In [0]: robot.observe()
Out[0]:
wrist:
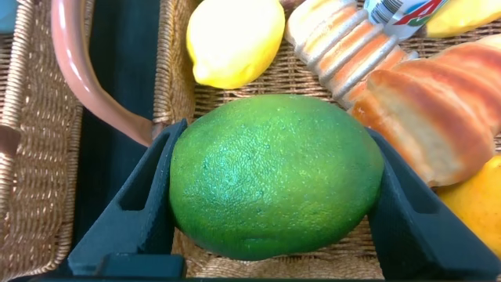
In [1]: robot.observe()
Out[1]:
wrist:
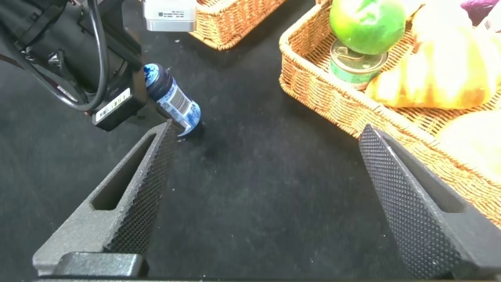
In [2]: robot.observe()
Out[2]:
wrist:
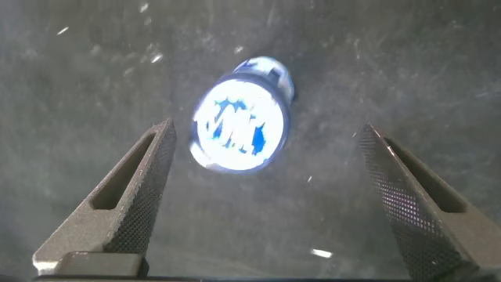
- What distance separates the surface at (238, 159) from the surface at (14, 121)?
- 25.6 cm
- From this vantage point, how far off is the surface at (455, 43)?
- 15.9 cm
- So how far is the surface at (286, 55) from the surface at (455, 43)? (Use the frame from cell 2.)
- 10.5 cm
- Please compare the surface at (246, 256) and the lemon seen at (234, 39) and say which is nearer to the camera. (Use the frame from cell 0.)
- the surface at (246, 256)
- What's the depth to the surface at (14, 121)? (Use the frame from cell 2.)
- 24.5 cm
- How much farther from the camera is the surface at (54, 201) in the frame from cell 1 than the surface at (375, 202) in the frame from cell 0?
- 20.7 cm
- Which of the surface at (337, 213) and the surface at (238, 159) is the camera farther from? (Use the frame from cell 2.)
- the surface at (337, 213)
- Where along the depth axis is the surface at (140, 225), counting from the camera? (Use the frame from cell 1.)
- 8.7 cm
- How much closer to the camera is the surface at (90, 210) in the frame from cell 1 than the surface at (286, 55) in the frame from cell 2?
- 9.8 cm
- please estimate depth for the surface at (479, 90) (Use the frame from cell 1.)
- 23.4 cm
